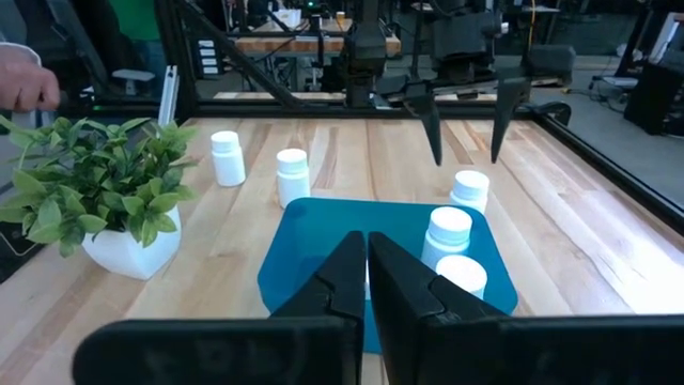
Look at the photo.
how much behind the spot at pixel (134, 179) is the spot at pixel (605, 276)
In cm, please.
4.6 cm
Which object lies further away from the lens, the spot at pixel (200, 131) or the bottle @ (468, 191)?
the spot at pixel (200, 131)
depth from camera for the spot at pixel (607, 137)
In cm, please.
273.6 cm
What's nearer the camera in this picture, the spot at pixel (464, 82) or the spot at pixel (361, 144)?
the spot at pixel (464, 82)
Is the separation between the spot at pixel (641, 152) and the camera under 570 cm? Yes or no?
yes
